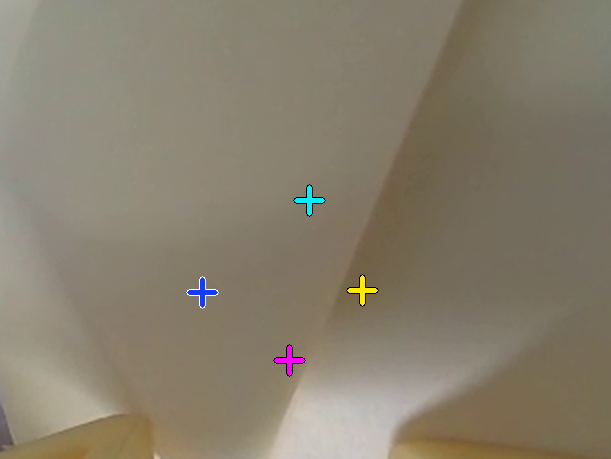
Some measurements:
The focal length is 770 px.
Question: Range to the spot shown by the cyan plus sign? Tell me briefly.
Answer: Roughly 74mm from the viewpoint.

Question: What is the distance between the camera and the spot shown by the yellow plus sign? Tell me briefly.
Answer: I'd estimate 78mm.

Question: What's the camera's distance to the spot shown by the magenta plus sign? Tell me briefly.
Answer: Roughly 87mm from the viewpoint.

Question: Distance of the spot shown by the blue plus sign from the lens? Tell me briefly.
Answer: The depth is 86mm.

